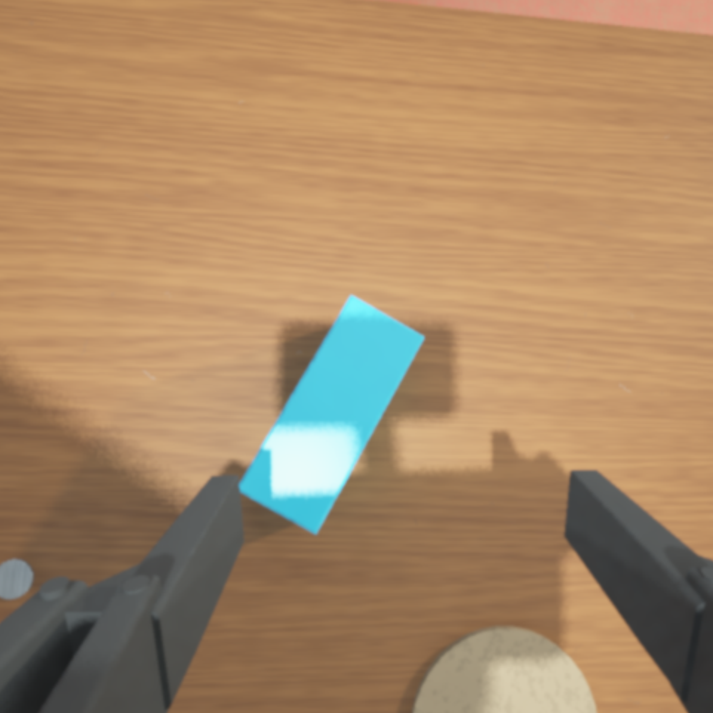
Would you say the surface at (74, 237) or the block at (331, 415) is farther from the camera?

the surface at (74, 237)

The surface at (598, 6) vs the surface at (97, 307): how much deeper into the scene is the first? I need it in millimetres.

roughly 1014 mm

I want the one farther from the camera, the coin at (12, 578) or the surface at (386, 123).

the surface at (386, 123)

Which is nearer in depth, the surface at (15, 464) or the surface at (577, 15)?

the surface at (15, 464)

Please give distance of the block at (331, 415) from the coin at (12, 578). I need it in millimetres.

roughly 178 mm

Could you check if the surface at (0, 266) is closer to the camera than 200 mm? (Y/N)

N

